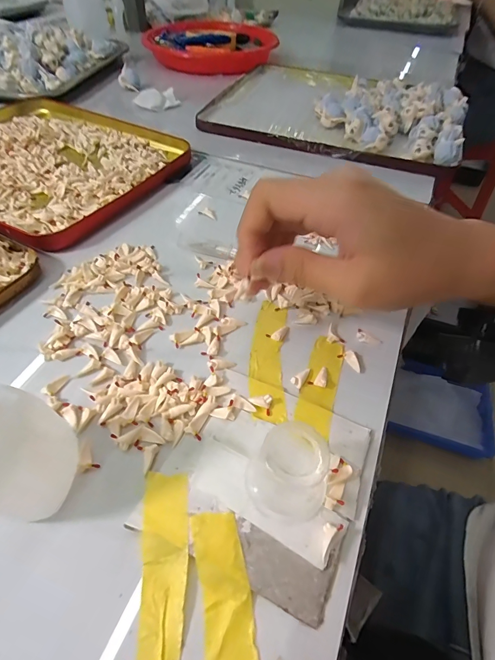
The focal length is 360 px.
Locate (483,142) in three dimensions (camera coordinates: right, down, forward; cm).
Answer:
(79.6, -63.3, 121.7)

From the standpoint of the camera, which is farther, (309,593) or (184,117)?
(184,117)

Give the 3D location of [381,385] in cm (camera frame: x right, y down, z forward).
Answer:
(8.0, 3.3, 21.7)

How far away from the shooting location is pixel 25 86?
46.4cm

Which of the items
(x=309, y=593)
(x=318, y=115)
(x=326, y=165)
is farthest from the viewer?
(x=318, y=115)

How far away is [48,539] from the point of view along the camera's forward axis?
0.524 ft

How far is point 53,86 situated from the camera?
476 mm

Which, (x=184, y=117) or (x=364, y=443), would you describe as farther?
(x=184, y=117)

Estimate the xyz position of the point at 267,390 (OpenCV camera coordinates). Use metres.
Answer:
(0.011, 0.035, 0.207)

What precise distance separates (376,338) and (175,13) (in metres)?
0.77

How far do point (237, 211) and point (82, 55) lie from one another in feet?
1.32

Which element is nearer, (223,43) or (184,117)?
(184,117)

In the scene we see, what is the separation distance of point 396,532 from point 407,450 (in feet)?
2.30

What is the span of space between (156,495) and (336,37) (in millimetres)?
1028

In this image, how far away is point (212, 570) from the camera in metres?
0.15

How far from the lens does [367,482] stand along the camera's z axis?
17.8cm

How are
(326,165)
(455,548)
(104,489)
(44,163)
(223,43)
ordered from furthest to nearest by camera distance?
(223,43) > (326,165) > (44,163) > (455,548) > (104,489)

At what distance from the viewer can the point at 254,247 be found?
0.616 ft

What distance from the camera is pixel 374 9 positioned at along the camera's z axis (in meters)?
0.80

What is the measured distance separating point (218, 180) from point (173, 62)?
34.2 cm

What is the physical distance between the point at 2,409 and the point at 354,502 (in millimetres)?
155

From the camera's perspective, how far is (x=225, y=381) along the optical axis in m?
0.21

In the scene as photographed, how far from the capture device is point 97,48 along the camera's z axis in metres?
0.53
